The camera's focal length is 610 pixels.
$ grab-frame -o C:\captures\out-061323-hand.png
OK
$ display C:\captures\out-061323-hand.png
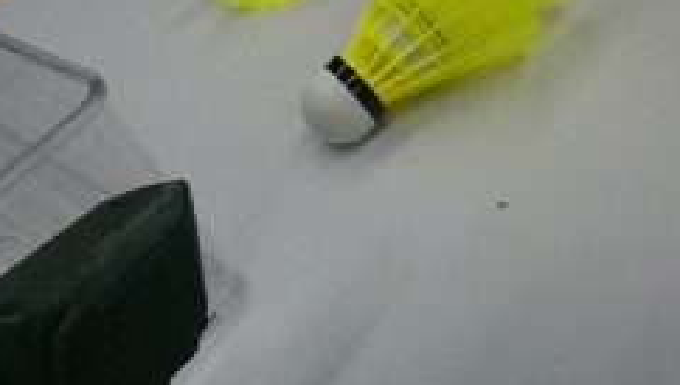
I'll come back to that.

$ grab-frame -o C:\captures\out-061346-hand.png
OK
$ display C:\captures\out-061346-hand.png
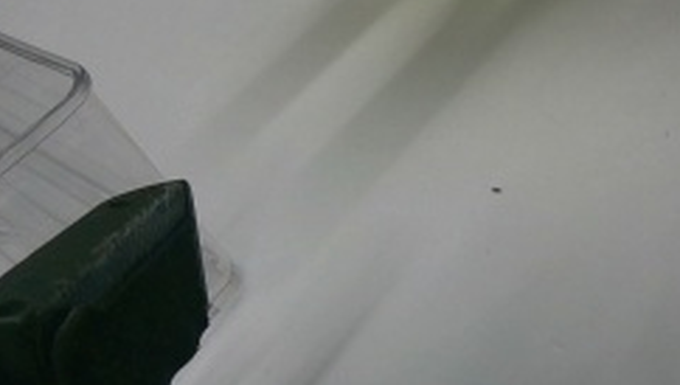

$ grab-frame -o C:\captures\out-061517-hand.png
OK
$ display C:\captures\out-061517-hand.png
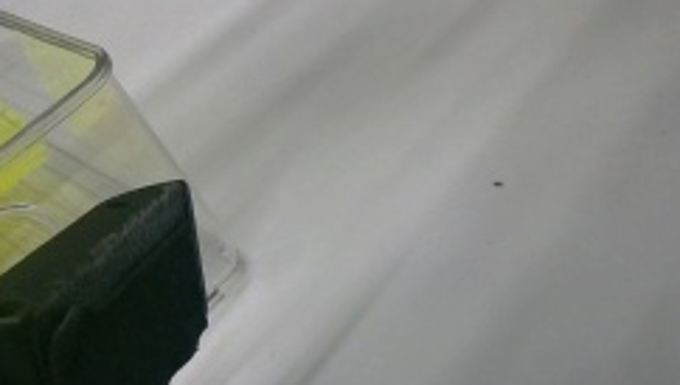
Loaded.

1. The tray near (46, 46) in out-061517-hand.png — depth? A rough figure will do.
17 centimetres
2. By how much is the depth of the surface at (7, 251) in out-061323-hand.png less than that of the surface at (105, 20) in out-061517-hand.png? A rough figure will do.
22 centimetres
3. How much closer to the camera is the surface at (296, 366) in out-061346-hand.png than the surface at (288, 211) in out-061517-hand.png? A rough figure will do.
4 centimetres
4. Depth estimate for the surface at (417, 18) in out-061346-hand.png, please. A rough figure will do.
26 centimetres
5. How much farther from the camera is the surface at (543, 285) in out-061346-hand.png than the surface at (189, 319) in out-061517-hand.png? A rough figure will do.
6 centimetres
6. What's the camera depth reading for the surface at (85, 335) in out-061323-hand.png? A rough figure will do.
7 centimetres
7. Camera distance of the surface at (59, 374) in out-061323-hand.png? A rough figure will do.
7 centimetres
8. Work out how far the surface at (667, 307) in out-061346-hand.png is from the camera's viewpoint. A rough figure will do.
14 centimetres
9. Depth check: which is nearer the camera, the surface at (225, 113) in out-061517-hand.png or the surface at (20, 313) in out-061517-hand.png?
the surface at (20, 313) in out-061517-hand.png
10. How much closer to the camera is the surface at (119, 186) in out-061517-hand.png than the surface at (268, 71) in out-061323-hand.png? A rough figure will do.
12 centimetres
